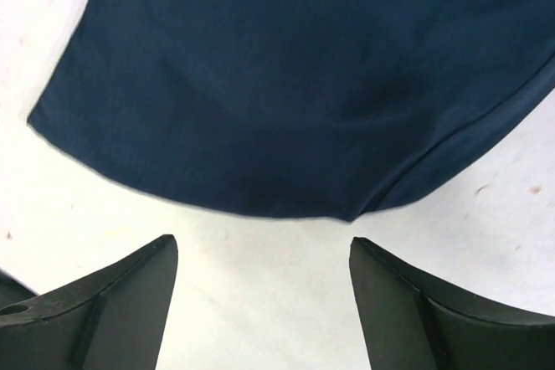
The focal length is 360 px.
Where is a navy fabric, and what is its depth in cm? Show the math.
Location: (258, 108)
Edges: (33, 110), (531, 110)
Span in pixels = 531 − 33 = 498 px
Actual span ≈ 25.5 cm
Distance from the camera = focal length × actual span ÷ span in pixels = 360 × 25.5 ÷ 498 = 18.4 cm
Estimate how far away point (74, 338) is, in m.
0.071
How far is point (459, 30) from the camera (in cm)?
15.6
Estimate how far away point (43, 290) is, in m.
0.283
